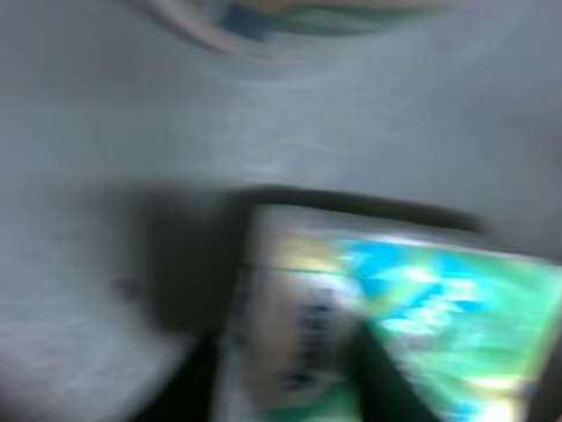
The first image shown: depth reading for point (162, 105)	0.090 m
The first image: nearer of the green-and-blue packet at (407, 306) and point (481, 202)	The green-and-blue packet at (407, 306)
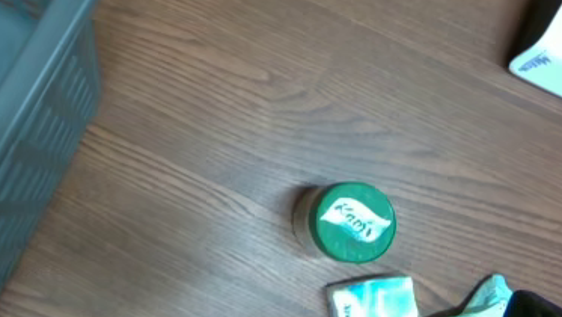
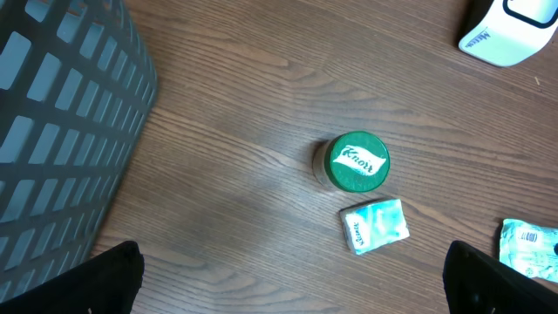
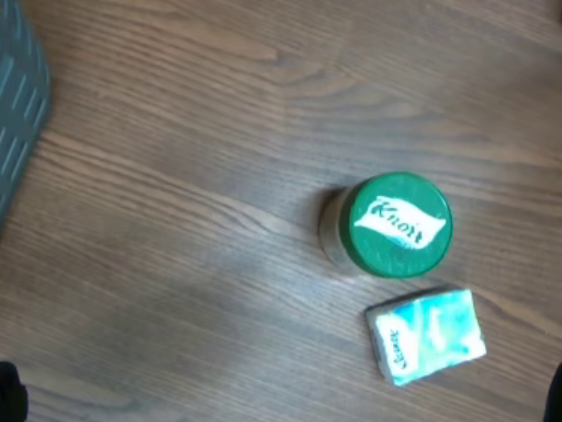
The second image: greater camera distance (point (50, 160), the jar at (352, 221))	The jar at (352, 221)
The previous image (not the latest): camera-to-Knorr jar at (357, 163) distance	0.294 m
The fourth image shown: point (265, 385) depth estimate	0.363 m
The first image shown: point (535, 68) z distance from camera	0.108 m
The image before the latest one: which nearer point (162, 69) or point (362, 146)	Point (362, 146)
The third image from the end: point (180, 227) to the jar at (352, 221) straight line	0.163 m
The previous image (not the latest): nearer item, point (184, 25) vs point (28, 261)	Point (28, 261)
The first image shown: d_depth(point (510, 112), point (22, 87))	0.026 m
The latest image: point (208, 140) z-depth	0.373 m
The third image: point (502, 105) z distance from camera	0.410 m
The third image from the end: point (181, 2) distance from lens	0.487 m
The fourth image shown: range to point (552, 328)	0.397 m
